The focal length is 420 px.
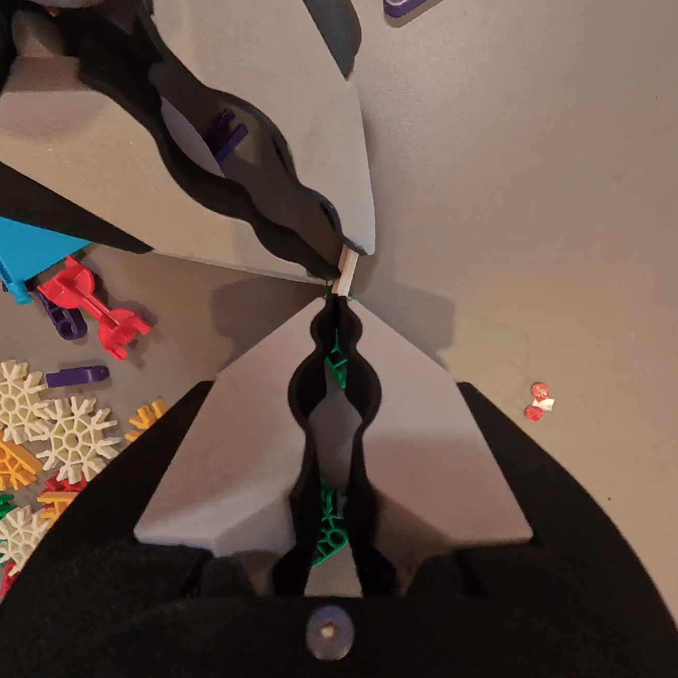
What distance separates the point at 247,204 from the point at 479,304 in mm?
89

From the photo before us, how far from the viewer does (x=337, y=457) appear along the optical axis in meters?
0.17

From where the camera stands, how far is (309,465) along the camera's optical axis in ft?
0.25

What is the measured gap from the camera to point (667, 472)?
154 millimetres

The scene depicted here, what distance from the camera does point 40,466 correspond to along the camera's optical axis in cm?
19.4

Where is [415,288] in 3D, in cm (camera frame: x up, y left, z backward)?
(1.9, -2.8, -15.7)

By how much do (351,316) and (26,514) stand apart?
184 millimetres

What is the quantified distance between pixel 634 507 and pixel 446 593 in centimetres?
14.3

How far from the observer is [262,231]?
0.12 metres

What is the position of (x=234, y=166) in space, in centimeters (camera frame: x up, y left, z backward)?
(6.6, 4.0, -15.9)

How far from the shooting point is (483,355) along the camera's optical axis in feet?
0.52

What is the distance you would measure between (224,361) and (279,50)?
11.7 centimetres

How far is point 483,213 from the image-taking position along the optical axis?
14.9 centimetres

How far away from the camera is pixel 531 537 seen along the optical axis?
0.211 feet

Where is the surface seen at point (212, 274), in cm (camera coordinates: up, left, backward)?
(2.6, 5.1, -16.8)

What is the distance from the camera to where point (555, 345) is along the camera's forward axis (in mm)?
153
